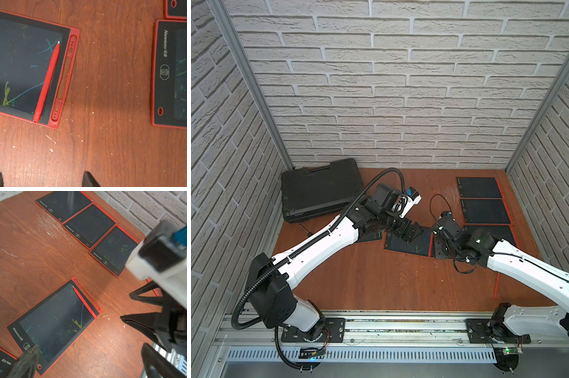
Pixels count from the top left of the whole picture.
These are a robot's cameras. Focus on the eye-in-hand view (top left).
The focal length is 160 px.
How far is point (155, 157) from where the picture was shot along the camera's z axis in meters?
0.26

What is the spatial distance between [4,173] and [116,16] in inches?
10.94

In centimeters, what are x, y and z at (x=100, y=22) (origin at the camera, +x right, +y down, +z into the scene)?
(0.8, -10.1, 25.2)

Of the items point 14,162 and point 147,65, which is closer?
point 14,162

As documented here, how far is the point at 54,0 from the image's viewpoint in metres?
0.23

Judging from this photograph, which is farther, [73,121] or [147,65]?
[147,65]

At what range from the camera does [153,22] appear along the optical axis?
0.27m

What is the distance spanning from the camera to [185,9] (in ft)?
0.94

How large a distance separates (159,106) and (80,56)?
13.4 centimetres

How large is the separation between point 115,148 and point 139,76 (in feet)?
0.34

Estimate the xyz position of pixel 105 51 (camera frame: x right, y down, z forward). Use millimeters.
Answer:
(14, -59, 251)

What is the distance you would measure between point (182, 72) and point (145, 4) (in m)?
0.11

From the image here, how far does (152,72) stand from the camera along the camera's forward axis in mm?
267

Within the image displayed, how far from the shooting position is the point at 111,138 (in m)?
0.24

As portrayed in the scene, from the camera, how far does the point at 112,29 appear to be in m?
0.26

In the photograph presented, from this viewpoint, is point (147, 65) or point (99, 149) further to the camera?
point (147, 65)

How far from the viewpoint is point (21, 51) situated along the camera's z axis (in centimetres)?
21.5
